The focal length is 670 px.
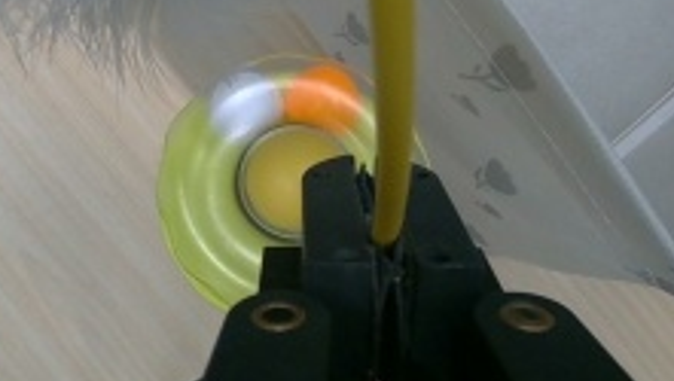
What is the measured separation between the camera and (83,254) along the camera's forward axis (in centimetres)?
38.1

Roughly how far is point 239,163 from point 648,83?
0.354 m

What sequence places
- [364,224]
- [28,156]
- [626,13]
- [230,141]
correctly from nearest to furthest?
[364,224] < [230,141] < [28,156] < [626,13]

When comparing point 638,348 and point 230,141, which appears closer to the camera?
point 230,141

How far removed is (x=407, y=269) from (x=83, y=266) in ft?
1.101

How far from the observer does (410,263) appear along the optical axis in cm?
8.5

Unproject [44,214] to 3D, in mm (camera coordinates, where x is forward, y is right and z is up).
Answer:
(377, -170, -14)

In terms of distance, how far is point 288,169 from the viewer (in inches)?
6.82

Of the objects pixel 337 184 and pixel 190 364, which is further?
pixel 190 364

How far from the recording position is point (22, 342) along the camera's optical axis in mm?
375

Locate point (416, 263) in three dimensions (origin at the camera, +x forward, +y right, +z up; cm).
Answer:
(8.2, 1.0, -0.9)

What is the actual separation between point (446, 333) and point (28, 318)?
355 millimetres

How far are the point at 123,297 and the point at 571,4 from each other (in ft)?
1.091

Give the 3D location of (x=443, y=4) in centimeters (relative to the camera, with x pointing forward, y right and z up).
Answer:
(23.7, 3.8, 6.7)

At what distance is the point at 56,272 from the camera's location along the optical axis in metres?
0.378

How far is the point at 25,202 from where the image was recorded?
0.375 meters

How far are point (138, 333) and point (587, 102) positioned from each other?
1.027 feet

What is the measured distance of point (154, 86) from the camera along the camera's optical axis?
387 millimetres

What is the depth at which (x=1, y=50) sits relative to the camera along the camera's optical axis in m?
0.373

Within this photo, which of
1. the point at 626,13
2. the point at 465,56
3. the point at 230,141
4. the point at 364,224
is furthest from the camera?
the point at 626,13

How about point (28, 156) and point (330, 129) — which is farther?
point (28, 156)

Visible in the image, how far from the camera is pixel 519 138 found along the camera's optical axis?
25.6 cm
